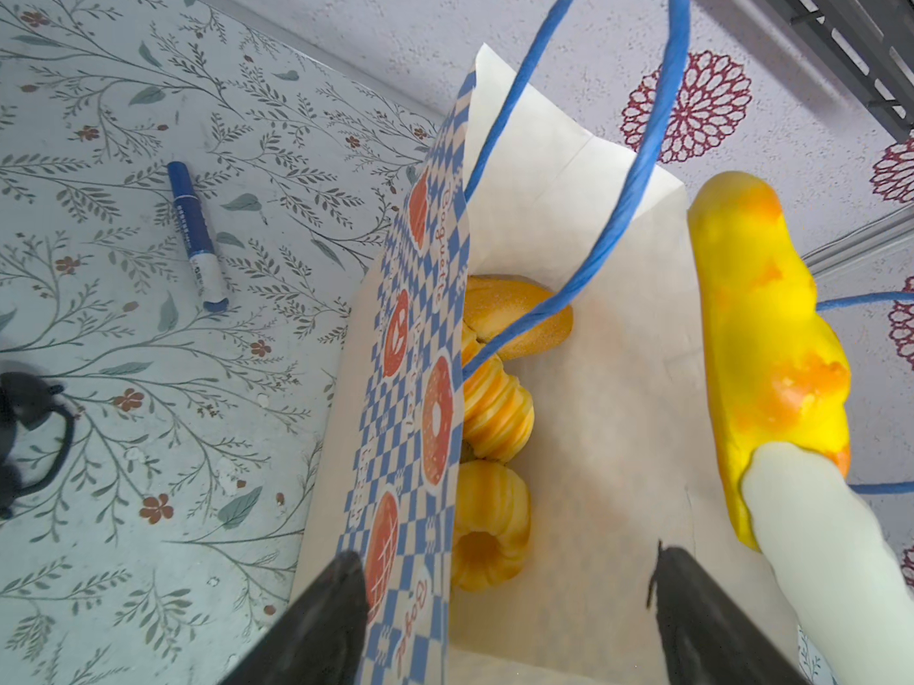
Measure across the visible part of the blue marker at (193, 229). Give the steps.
Physical size ≈ 13.3 cm
Edge pixels: (172, 161), (220, 311)
Apparent size = √((220 - 172)² + (311 - 161)²) = 157 px
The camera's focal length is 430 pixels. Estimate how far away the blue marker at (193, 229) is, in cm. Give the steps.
Distance from the camera = focal length · physical size / apparent size = 430 · 13.3 / 157 = 36.4 cm
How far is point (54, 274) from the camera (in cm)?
31.7
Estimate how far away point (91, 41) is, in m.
0.39
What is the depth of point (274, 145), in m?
0.45
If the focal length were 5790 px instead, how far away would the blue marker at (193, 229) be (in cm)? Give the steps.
Distance from the camera = focal length · physical size / apparent size = 5790 · 13.3 / 157 = 490.5 cm
